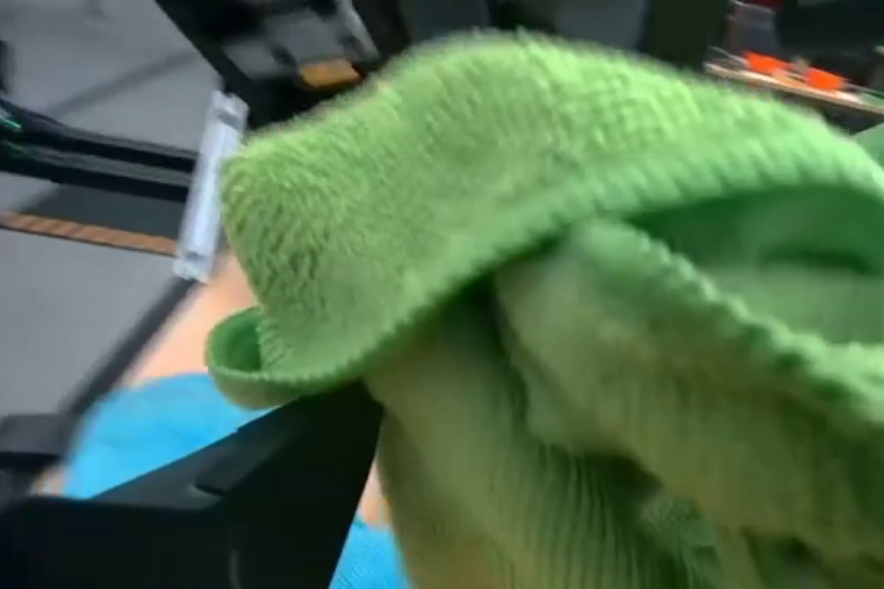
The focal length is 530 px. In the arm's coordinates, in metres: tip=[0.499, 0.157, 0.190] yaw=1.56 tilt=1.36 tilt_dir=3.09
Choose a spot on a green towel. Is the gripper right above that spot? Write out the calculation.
Green towel: at (616, 269)
Going straight down, the gripper lands at: (565, 387)
Offset right in the image ≈ -0.005 m, ignoring height (the point only appears right of the landing spot because of the viewpoint)
Offset up in the image ≈ -0.024 m, ignoring height (the point only appears above the landing spot because of the viewpoint)
Image right, in the arm's axes = (cos(yaw), sin(yaw)) = (cos(1.56), sin(1.56)) = (0.011, 1.000)
Image up, in the arm's axes = (-sin(yaw), cos(yaw)) = (-1.000, 0.011)
Move = offset right × image right + offset up × image up = -0.005 × (0.011, 1.000) + (-0.024) × (-1.000, 0.011) = (0.024, -0.005) m
Goal = tip + move = (0.499, 0.157) + (0.024, -0.005) = (0.523, 0.152) m
Distance to move = √(0.024² + (-0.005)²) = 0.025 m
Lined up (within 0.02 m)? 0.025 ≥ 0.02, so no
